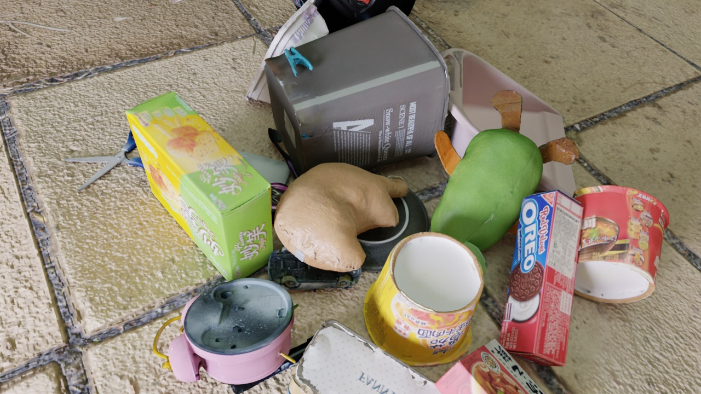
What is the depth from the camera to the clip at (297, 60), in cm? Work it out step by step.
Edges: (285, 49), (297, 76)
Actual size across the view ≈ 4.0 cm
Size in the image = √((297 − 285)² + (76 − 49)²) = 30 px
Focal length ≈ 500 px
Depth = focal length × actual size ÷ size in the image = 500 × 4.0 ÷ 30 = 66.7 cm
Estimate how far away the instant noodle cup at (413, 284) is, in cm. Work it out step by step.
Edges: (423, 232), (423, 365)
Actual size across the view ≈ 15.9 cm
Size in the image = 365 − 232 = 133 px
Depth = focal length × actual size ÷ size in the image = 500 × 15.9 ÷ 133 = 59.8 cm
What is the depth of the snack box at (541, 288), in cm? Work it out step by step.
Edges: (556, 189), (536, 363)
Actual size across the view ≈ 21.5 cm
Size in the image = √((556 − 536)² + (363 − 189)²) = 175 px
Depth = focal length × actual size ÷ size in the image = 500 × 21.5 ÷ 175 = 61.4 cm
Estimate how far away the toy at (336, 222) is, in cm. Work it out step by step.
Edges: (274, 218), (399, 217)
Actual size across the view ≈ 16.5 cm
Size in the image = √((399 − 274)² + (218 − 217)²) = 125 px
Depth = focal length × actual size ÷ size in the image = 500 × 16.5 ÷ 125 = 66.0 cm
